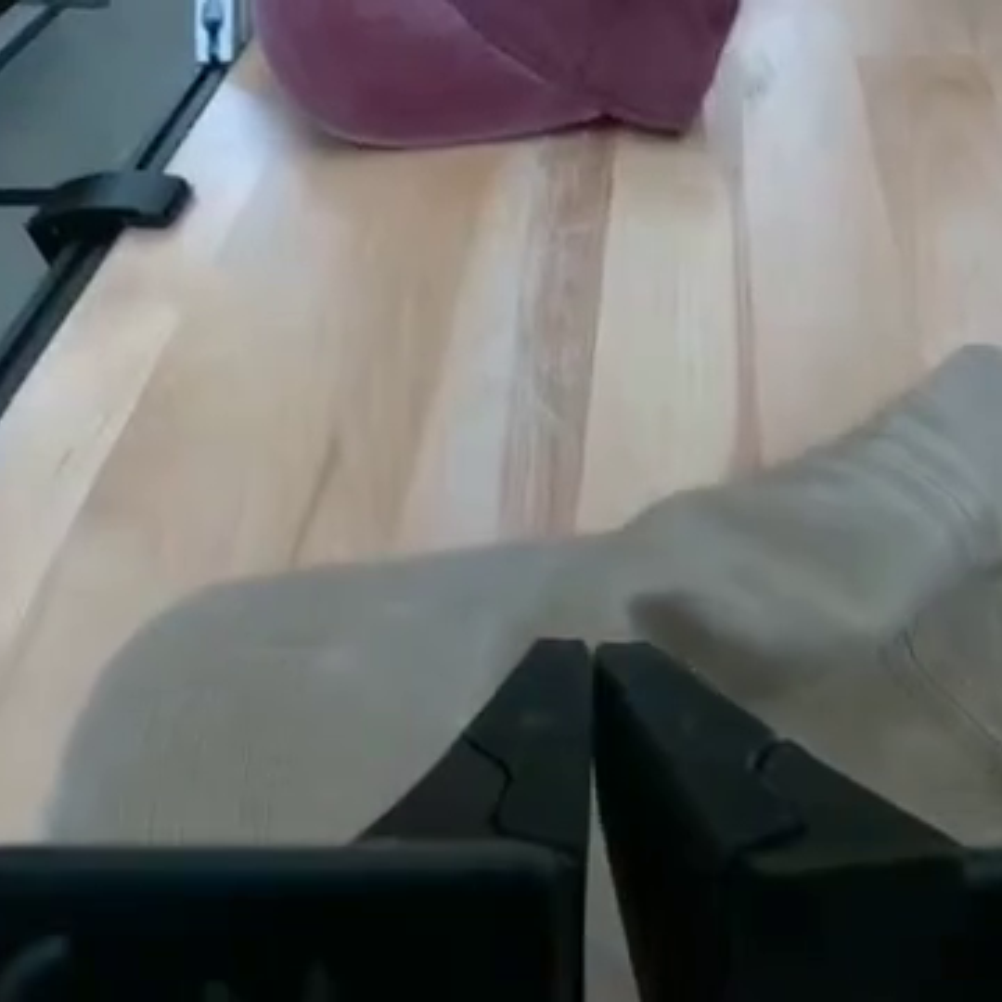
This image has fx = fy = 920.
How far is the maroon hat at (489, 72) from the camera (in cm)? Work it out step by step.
Real size: about 17.0 cm
Edges: (276, 72), (713, 72)
Size in the image = 713 - 276 = 437 px
Distance from the camera = focal length * real size / size in the image = 920 * 17.0 / 437 = 35.8 cm
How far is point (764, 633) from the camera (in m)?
0.188
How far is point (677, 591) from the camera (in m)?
0.198
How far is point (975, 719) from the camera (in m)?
0.183
